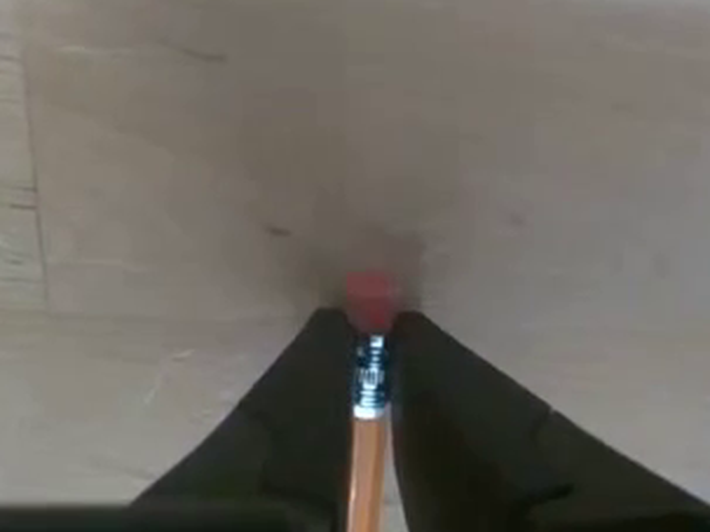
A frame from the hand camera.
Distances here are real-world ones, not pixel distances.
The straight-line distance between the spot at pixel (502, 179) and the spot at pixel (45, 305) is 2.4 inches.
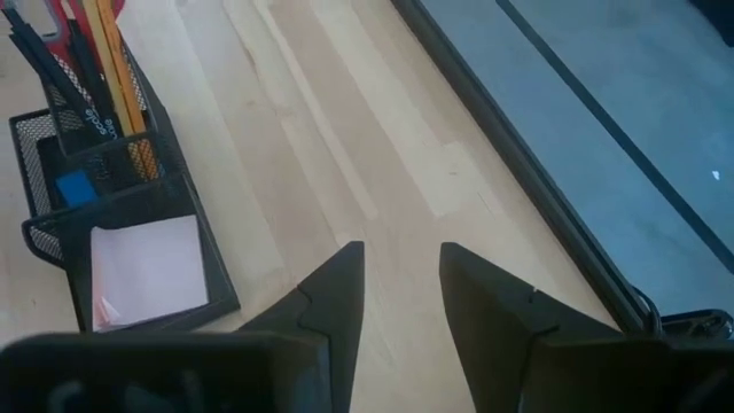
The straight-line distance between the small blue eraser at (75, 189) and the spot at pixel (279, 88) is 7.5 inches.
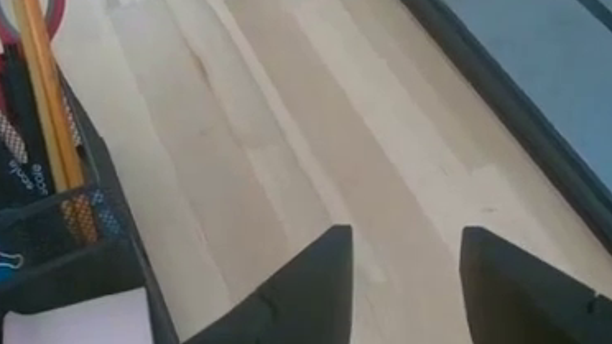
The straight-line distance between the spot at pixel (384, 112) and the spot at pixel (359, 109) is 0.7 inches.
